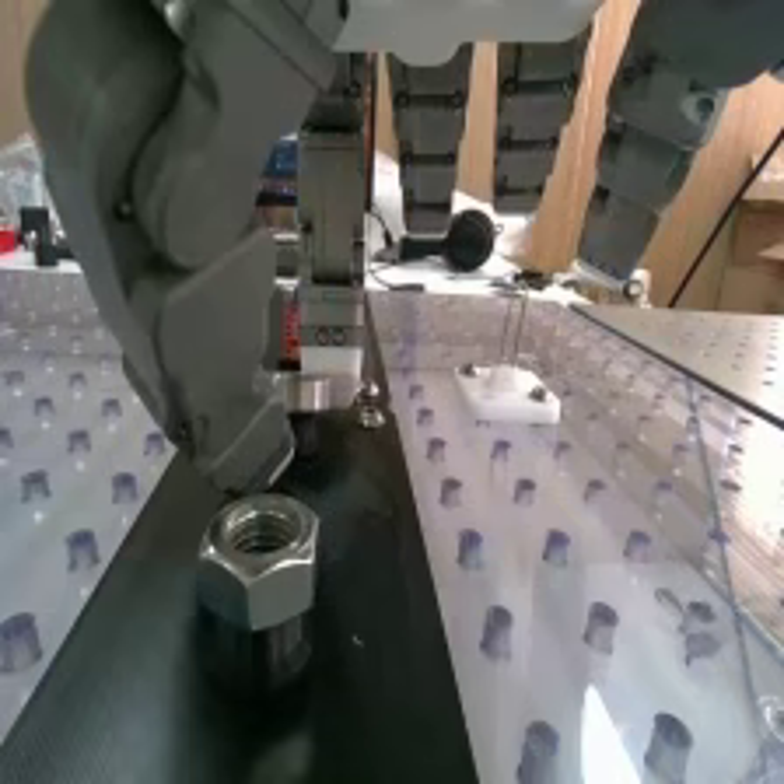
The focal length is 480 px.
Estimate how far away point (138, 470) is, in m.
0.15
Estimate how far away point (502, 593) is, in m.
0.11
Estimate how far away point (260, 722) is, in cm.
7.2
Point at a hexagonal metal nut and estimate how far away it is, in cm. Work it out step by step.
Position in the image: (257, 558)
Edges: (201, 559), (313, 566)
Apparent size = √((313 − 201)² + (566 − 559)²) = 112 px
Actual size ≈ 1.7 cm
Depth = focal length × actual size / apparent size = 480 × 1.7 / 112 = 7.3 cm
